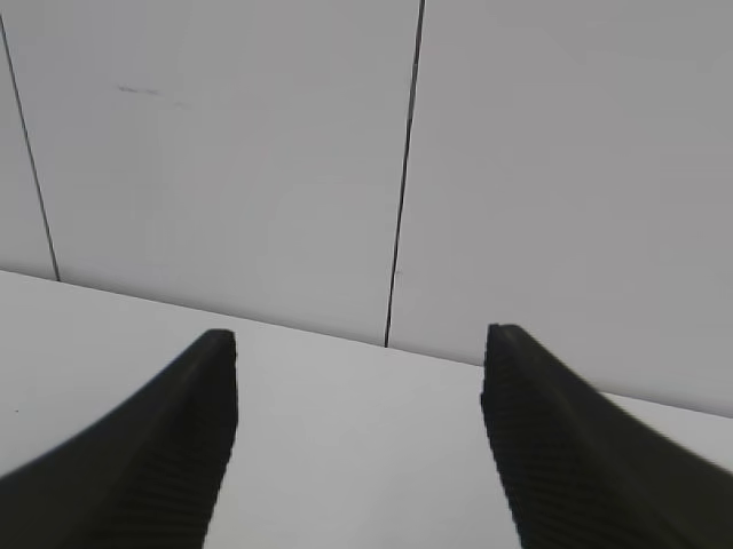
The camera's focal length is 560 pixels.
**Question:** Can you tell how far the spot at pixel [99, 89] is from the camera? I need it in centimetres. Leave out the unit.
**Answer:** 50.5

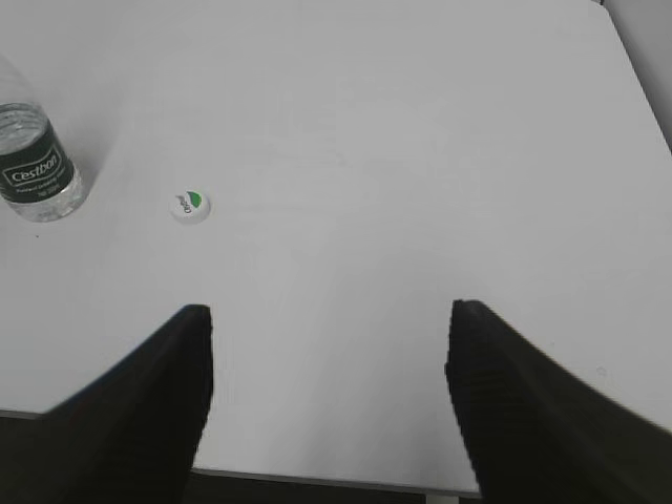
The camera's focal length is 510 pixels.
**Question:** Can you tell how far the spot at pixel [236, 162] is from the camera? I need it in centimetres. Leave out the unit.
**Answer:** 45.3

